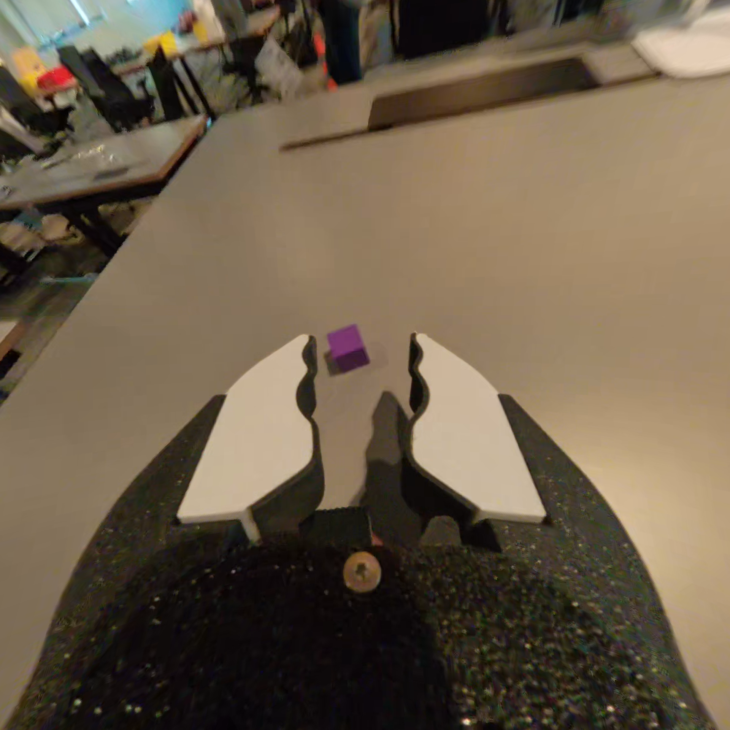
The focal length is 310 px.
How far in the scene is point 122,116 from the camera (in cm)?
310.1

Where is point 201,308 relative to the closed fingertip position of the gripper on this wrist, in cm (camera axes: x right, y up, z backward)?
(-14.0, 3.9, -11.9)

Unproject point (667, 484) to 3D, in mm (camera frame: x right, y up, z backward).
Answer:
(133, -53, -134)

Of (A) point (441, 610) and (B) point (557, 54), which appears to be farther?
(B) point (557, 54)

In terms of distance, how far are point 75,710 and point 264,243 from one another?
31.0 centimetres

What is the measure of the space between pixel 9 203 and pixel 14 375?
1.09 meters

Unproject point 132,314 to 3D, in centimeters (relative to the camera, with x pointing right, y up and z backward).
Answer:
(-21.1, 4.6, -27.8)

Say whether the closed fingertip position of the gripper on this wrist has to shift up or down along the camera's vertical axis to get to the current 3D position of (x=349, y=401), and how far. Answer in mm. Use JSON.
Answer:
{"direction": "down", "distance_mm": 32}

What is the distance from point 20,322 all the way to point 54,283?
74.85 inches

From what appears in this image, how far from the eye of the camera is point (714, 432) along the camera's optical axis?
141mm

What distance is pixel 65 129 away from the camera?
3.66 m

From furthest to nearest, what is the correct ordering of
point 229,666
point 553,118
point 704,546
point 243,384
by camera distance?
point 553,118 > point 704,546 > point 243,384 > point 229,666

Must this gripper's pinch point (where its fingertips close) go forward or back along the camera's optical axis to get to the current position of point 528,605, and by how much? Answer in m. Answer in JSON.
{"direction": "back", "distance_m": 0.097}

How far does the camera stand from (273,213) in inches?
12.63

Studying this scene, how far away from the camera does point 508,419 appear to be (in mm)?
86

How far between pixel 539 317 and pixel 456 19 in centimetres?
270.7

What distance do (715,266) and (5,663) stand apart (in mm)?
442

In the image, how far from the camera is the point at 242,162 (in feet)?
1.32

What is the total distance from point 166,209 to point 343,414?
14.68 inches

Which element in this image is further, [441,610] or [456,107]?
[456,107]

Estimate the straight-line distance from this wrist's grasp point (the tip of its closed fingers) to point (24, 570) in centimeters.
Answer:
23.3

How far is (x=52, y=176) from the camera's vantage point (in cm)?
203.3

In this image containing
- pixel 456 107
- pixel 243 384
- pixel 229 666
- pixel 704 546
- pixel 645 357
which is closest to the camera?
pixel 229 666

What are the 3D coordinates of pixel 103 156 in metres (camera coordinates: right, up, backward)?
(-1.755, 1.401, -2.053)

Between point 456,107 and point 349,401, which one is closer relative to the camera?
point 349,401

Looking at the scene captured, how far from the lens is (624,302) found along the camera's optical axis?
0.606 feet

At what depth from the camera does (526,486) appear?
0.07m
